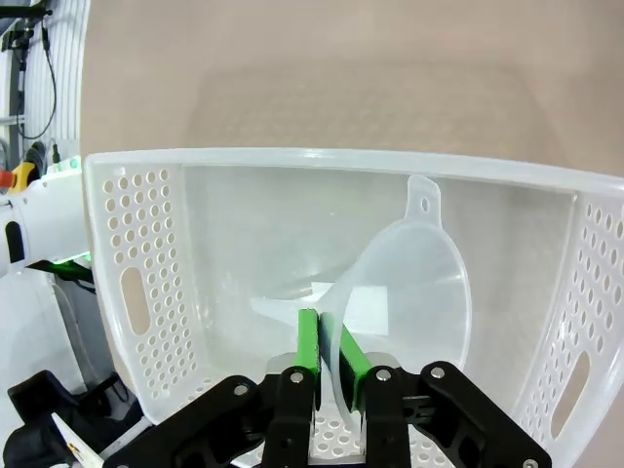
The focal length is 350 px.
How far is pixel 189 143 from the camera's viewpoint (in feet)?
0.794

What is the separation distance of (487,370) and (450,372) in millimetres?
129

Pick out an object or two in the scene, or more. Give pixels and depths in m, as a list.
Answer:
- translucent funnel [405, 293]: 0.209 m

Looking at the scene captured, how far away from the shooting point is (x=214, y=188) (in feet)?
0.802

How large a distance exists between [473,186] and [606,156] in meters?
0.083

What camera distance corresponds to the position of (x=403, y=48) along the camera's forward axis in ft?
0.556

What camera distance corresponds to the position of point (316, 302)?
24.0 cm

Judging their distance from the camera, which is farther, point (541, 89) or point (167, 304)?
point (167, 304)

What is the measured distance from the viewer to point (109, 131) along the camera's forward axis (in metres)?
0.273

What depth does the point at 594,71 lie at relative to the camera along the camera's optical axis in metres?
0.129

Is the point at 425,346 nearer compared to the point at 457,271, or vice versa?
the point at 457,271

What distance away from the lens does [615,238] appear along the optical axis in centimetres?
10.8

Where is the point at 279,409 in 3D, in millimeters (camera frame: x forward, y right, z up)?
(89, -10, -47)

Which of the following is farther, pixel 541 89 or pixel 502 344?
pixel 502 344

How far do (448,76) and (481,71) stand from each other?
19 millimetres

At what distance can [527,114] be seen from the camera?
0.506ft

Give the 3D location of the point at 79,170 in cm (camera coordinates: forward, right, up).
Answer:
(47.9, -38.3, 11.2)

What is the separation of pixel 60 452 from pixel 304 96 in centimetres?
211.4
